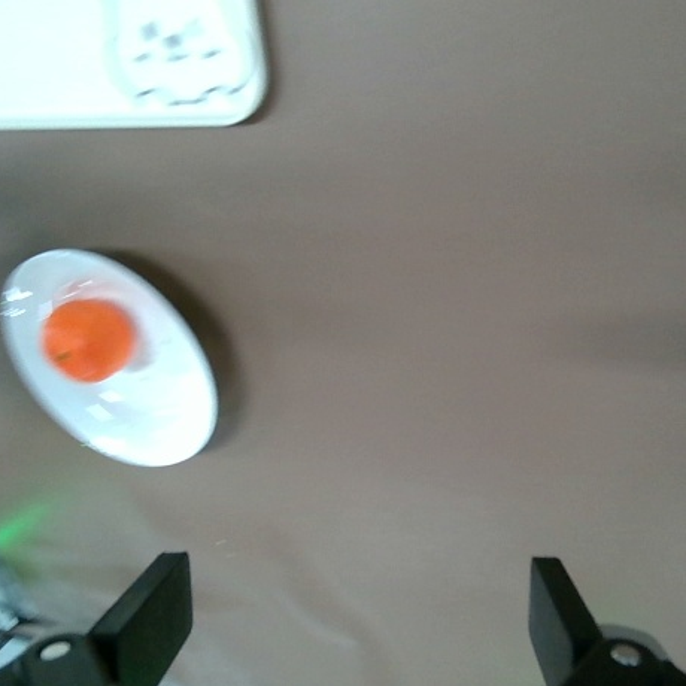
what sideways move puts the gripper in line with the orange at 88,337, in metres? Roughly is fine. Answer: Left: 0.25 m
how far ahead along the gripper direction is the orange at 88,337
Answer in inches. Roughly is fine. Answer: Approx. 13 in
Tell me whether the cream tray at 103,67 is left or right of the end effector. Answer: Left
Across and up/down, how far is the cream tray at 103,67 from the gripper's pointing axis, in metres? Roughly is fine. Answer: Left: 0.21 m / up: 0.24 m
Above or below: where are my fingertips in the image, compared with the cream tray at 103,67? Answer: Below
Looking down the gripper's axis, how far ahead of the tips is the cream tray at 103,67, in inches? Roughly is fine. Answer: Approx. 11 in
